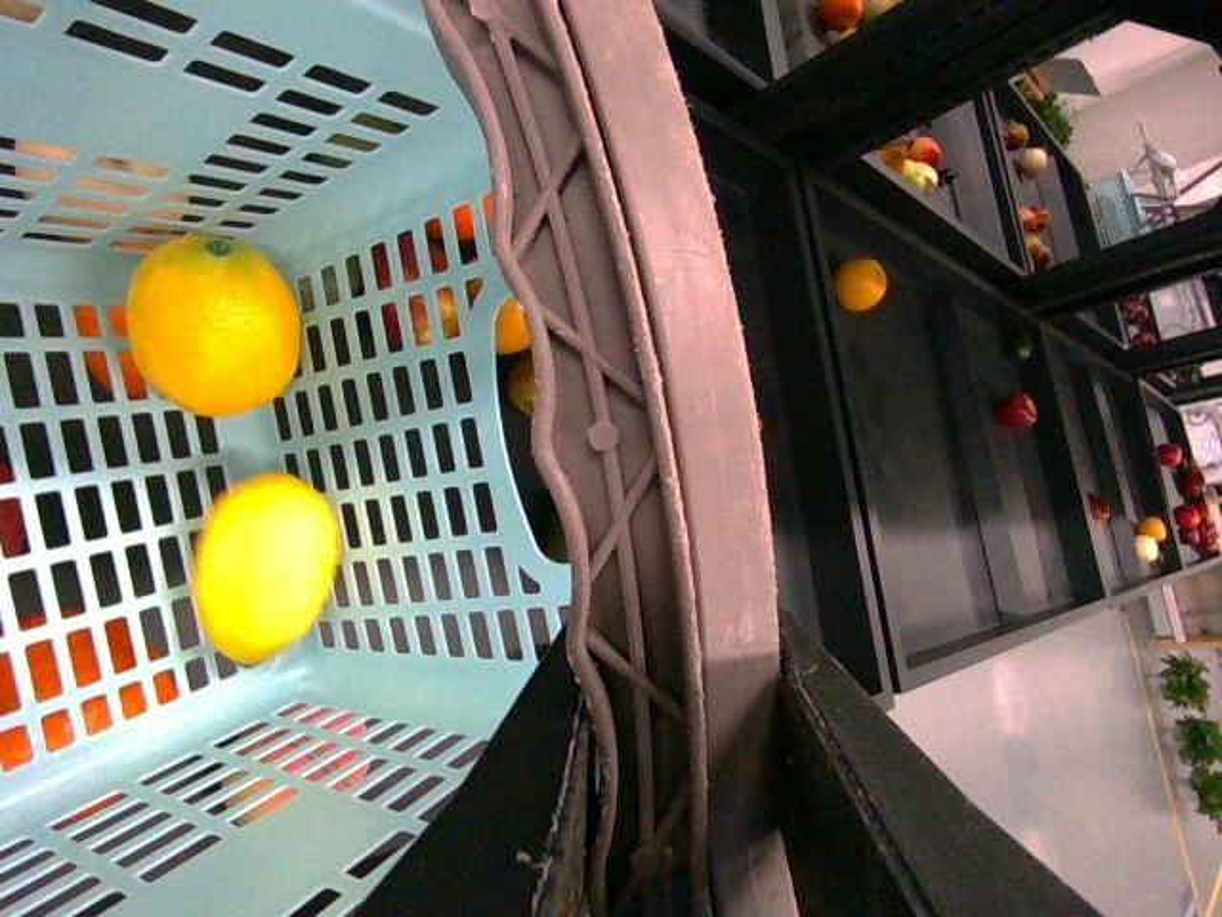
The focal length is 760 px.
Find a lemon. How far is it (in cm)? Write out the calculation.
Pixel: (264, 568)
Endpoints: (220, 652), (305, 483)
Size in pixels = √((305 − 220)² + (652 − 483)²) = 189 px
Actual size ≈ 7.7 cm
Depth = focal length × actual size ÷ size in pixels = 760 × 7.7 ÷ 189 = 31.0 cm
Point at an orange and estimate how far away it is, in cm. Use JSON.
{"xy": [212, 321], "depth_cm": 28.2}
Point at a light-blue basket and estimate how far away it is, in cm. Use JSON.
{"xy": [115, 115], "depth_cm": 22.8}
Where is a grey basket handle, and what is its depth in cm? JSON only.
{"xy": [657, 497], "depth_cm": 8.1}
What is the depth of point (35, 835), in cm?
25.5
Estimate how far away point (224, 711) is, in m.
0.33
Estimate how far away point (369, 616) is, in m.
0.34
